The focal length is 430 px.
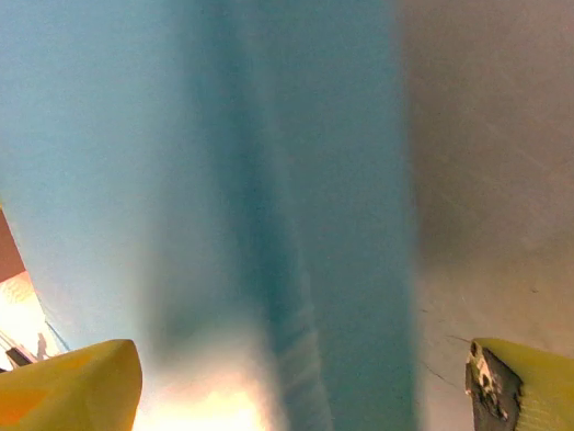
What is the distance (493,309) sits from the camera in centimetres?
9.9

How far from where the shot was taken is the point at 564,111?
7.2cm

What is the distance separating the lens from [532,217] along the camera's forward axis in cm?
8.4

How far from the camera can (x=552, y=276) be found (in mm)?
87

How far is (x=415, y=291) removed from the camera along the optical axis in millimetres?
111

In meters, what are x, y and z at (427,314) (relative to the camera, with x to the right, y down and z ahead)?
(0.037, 0.026, 0.112)

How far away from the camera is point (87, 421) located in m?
0.07

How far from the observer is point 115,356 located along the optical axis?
0.278 ft

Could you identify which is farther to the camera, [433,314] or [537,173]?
[433,314]

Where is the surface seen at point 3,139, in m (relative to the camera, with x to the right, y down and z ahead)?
(-0.114, -0.031, 0.174)

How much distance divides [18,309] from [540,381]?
499 mm

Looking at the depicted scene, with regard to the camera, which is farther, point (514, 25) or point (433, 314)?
point (433, 314)

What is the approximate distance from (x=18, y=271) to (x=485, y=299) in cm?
31.7

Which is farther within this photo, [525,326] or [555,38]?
[525,326]

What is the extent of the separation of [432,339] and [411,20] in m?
0.08

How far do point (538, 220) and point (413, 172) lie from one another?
0.03m

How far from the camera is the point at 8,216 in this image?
0.20 m
